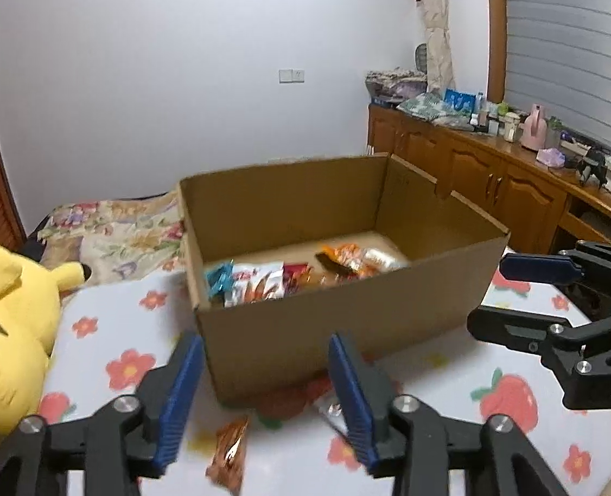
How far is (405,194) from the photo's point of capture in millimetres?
446

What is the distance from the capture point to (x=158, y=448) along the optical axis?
0.063m

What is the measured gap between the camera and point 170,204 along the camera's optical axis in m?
1.229

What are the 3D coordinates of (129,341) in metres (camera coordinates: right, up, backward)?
(-0.187, -0.101, -0.314)

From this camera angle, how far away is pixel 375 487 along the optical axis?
20.7 cm

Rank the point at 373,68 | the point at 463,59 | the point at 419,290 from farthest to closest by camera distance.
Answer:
the point at 373,68
the point at 463,59
the point at 419,290

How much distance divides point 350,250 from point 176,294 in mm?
230

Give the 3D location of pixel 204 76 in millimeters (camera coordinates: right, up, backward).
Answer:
(-572, 1020, -1720)

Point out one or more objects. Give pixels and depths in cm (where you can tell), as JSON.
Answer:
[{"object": "open cardboard box", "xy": [341, 328]}, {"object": "small orange packet", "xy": [229, 453], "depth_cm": 20.7}]

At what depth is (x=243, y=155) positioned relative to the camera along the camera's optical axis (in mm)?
2079

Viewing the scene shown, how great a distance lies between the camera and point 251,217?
43.4 cm

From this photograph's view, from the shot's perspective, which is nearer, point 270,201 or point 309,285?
point 309,285

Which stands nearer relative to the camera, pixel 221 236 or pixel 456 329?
pixel 456 329

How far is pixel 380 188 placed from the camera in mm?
490

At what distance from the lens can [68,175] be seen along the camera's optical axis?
1646 millimetres

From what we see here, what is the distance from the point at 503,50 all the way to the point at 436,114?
65.1 cm

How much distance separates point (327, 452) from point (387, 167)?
0.385 metres

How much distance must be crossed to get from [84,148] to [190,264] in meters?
1.947
